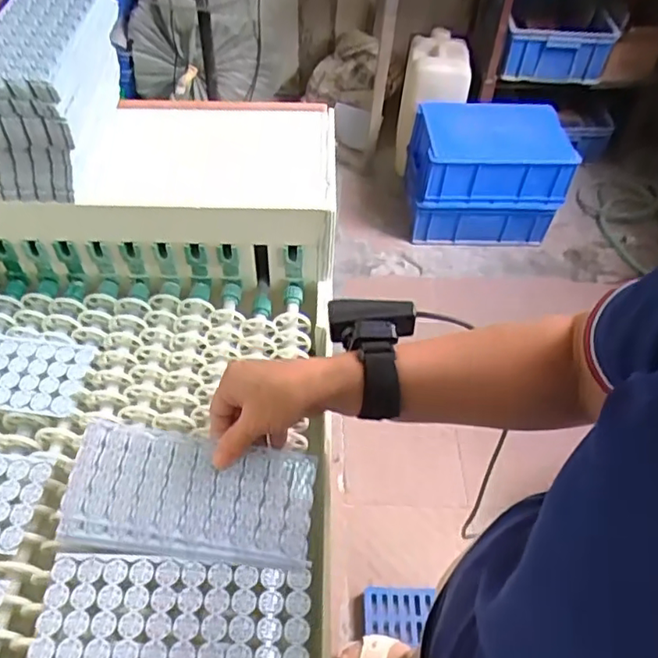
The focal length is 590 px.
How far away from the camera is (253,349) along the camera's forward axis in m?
0.620

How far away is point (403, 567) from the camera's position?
1387 mm

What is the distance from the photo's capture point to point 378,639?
1.209m

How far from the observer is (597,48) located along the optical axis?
1.752 meters

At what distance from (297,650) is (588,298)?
6.358 ft

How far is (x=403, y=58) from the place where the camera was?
2.088 meters

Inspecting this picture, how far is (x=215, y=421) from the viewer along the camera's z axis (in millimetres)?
498

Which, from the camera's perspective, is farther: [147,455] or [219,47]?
[219,47]

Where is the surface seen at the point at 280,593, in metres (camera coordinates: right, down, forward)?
(-0.037, 0.201, 0.442)

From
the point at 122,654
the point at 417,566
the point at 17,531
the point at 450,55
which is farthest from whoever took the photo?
the point at 450,55

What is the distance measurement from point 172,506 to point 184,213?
11.71 inches

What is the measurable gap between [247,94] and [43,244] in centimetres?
186.3

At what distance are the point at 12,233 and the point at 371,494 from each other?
108.4cm

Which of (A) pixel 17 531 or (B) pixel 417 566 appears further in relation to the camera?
(B) pixel 417 566

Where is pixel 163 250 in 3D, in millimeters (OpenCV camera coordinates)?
(-182, -86, 644)

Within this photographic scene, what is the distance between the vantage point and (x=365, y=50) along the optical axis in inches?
80.65

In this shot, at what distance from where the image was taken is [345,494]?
1.461 metres

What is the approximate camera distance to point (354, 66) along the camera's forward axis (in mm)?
2153

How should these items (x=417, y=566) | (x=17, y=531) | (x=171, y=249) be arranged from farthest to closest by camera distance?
(x=417, y=566)
(x=171, y=249)
(x=17, y=531)

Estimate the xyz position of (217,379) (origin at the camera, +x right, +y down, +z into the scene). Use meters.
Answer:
(-0.112, 0.051, 0.586)

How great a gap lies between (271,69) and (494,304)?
127.1 cm

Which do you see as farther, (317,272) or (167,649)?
(317,272)

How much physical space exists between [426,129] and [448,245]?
1.363ft
